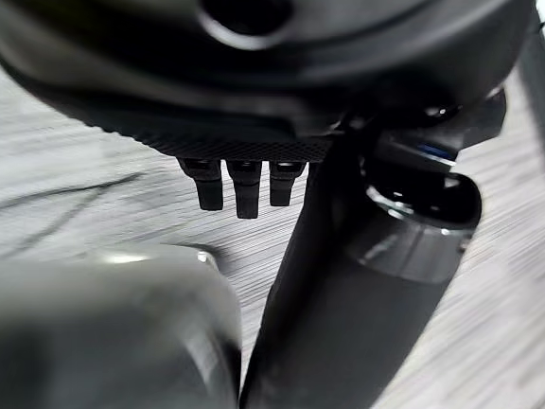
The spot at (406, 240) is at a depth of 61 millimeters.
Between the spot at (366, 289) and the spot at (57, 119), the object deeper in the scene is the spot at (57, 119).
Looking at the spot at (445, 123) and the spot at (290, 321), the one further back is the spot at (290, 321).
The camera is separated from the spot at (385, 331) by 72 millimeters.
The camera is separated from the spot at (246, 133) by 73 millimeters.
